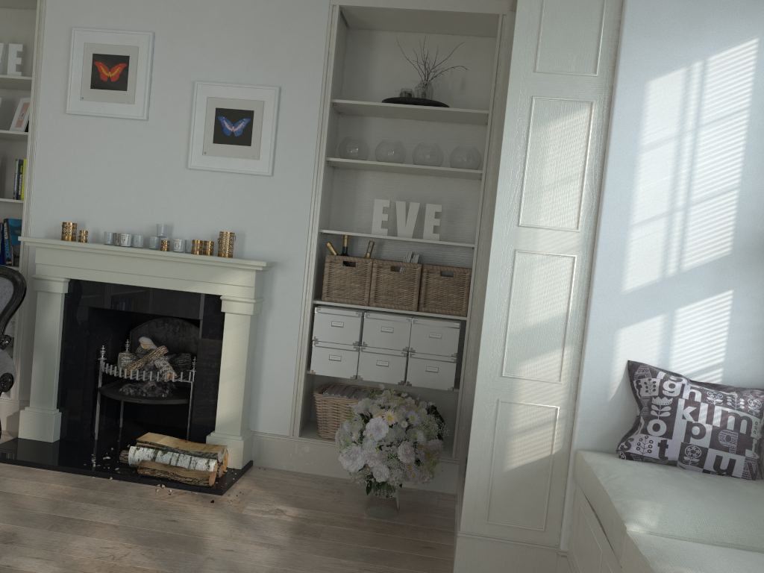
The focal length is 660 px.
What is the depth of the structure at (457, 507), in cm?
321.2
